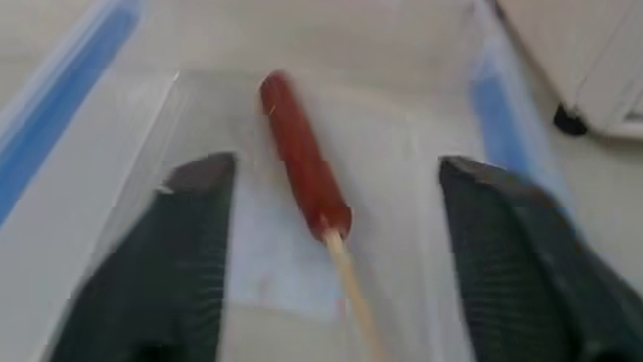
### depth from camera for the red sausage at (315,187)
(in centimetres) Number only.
20.4

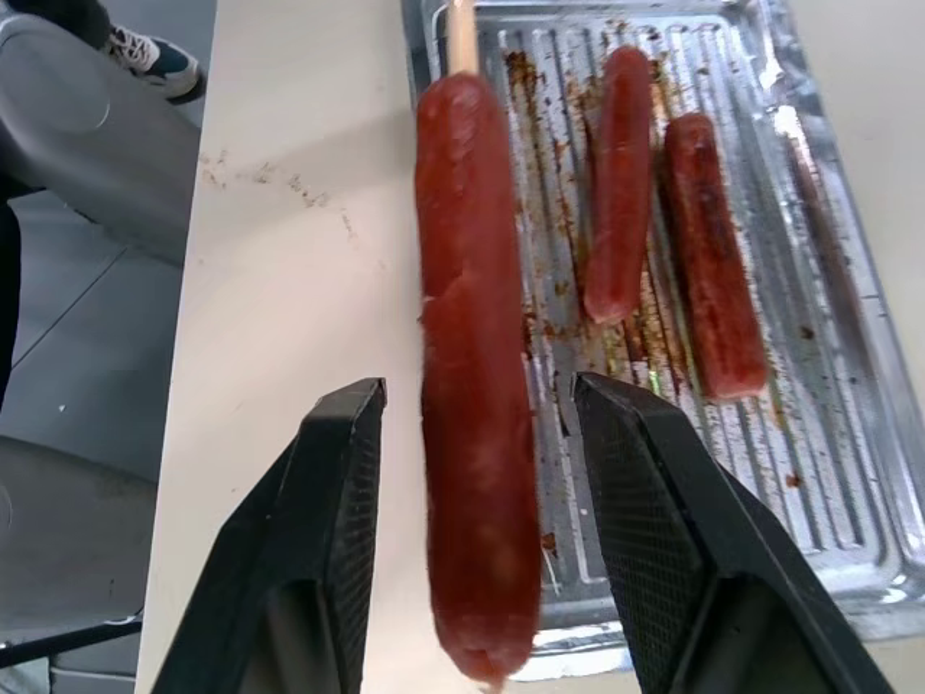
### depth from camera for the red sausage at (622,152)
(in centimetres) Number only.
18.7

